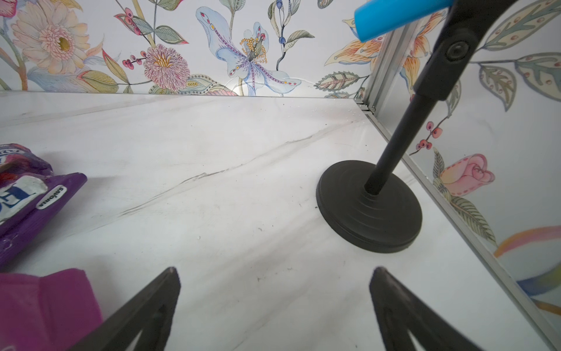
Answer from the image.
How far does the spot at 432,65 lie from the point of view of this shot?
13.5cm
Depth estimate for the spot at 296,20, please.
38.9cm
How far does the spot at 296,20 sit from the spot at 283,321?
45.2cm
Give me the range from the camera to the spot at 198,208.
21.6cm
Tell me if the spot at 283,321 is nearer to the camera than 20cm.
Yes
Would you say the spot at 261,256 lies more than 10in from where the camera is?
No
